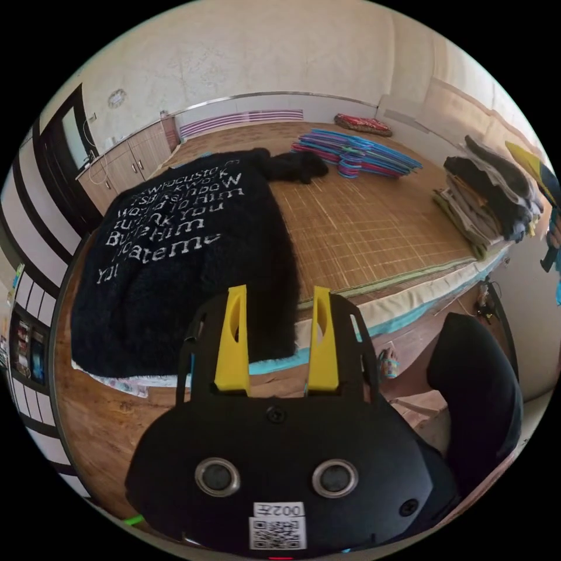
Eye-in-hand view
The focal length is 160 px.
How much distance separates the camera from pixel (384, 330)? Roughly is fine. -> 0.21 m.
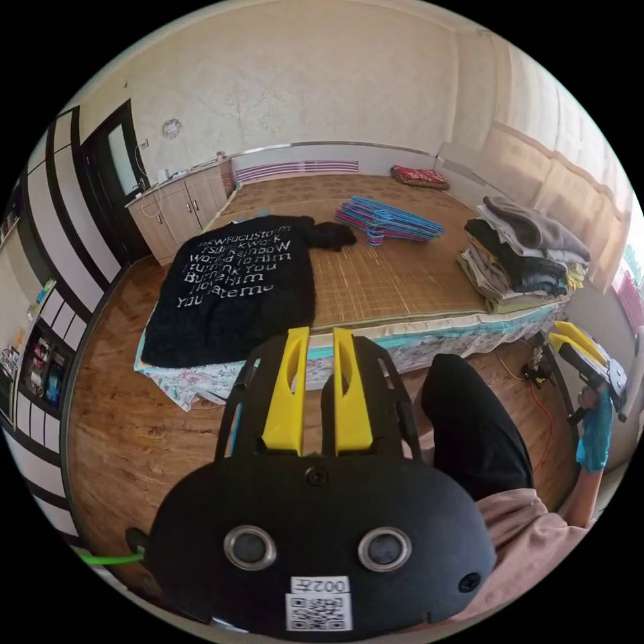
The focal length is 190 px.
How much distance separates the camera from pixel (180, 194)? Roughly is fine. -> 1.15 m.
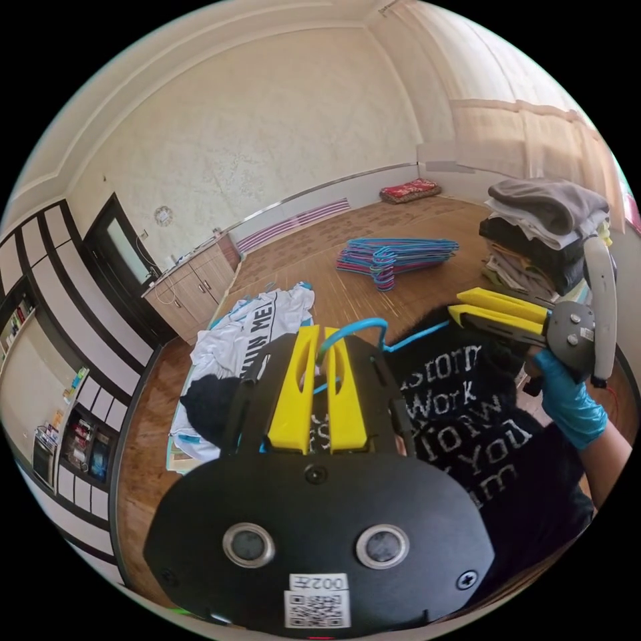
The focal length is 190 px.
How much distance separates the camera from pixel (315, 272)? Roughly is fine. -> 0.91 m.
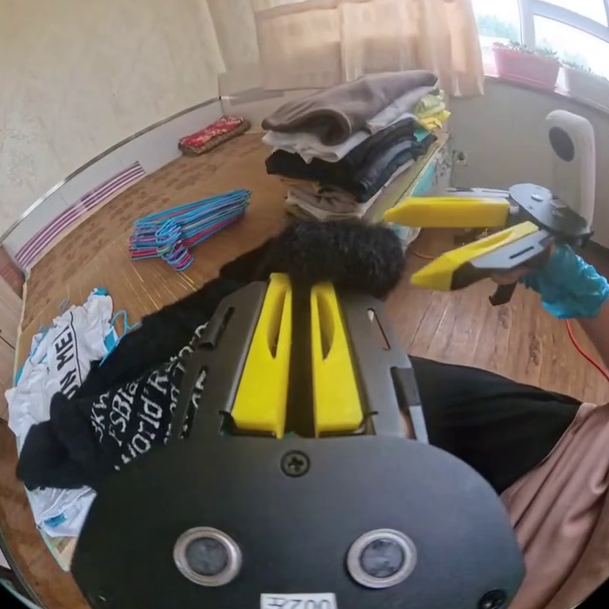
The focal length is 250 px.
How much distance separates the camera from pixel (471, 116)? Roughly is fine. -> 0.87 m.
